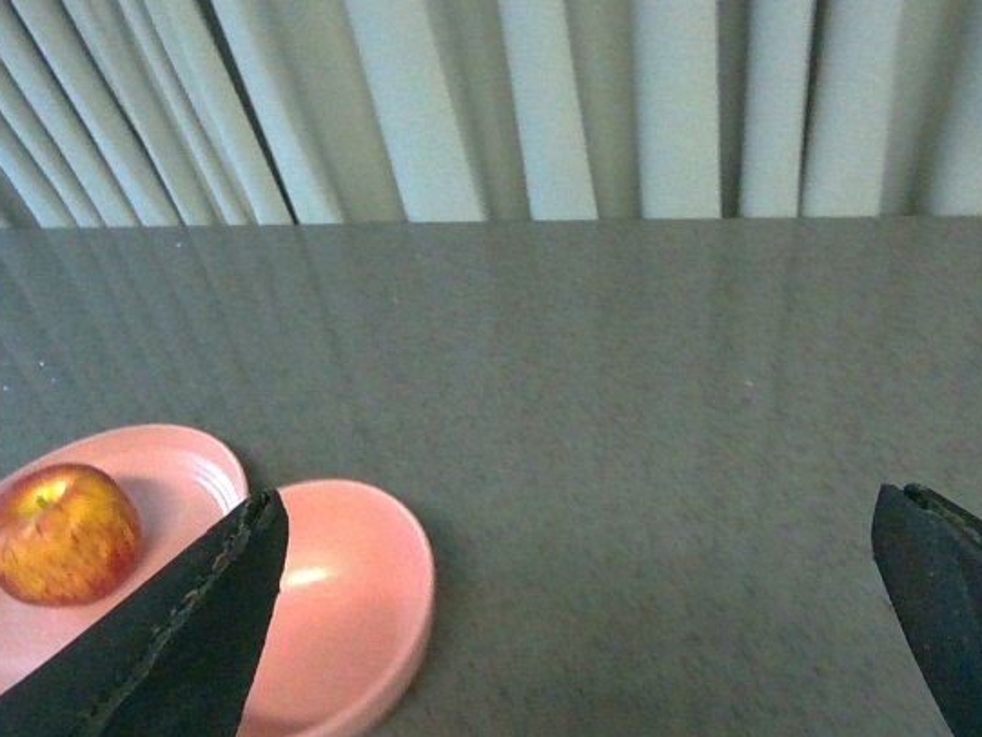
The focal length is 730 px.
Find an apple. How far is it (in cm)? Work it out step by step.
Pixel: (58, 534)
Endpoints: (14, 482), (106, 592)
Span in pixels = √((106 − 14)² + (592 − 482)²) = 143 px
Actual span ≈ 7.8 cm
Distance from the camera = focal length × actual span / span in pixels = 730 × 7.8 / 143 = 39.8 cm
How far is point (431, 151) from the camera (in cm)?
64.7
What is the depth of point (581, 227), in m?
0.642
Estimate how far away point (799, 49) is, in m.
0.533
